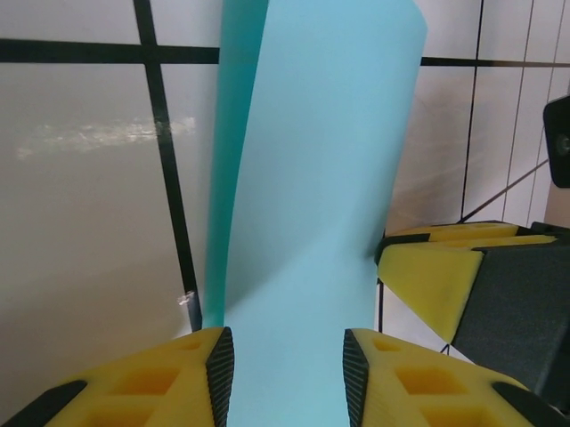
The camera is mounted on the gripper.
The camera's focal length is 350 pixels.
What's the z-distance of the spot at column 559, row 283 from the camera? No need to be exact.
Answer: roughly 5 in
Find out if the spot at column 557, row 111 is farther than 4 in from the camera
Answer: yes
Which is at a greater distance from the camera, the spot at column 43, row 386 or the spot at column 515, row 119?
Answer: the spot at column 515, row 119
Work out how much farther the spot at column 482, row 36 lies from the camera than the spot at column 161, row 118 does. No need to be exact.
Answer: roughly 5 in
distance camera the spot at column 90, row 291
No need to be exact.
Answer: roughly 3 in
